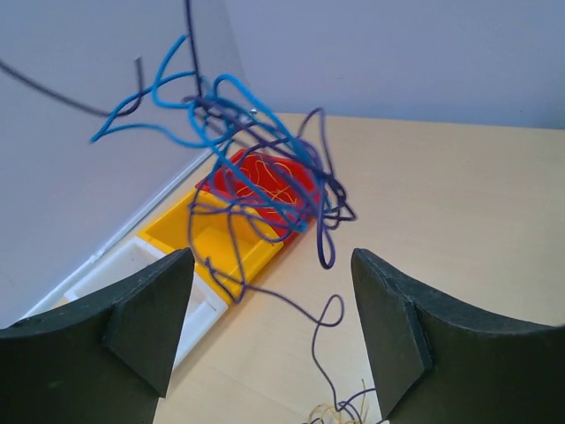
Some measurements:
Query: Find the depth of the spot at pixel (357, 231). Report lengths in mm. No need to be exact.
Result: 524 millimetres
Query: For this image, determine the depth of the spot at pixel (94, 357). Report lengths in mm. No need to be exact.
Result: 74 millimetres
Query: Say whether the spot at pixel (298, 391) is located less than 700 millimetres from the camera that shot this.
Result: yes
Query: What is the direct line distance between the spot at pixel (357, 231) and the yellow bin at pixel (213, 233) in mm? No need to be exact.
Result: 241 millimetres
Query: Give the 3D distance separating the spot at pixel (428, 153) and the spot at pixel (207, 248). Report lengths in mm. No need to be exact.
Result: 427 millimetres
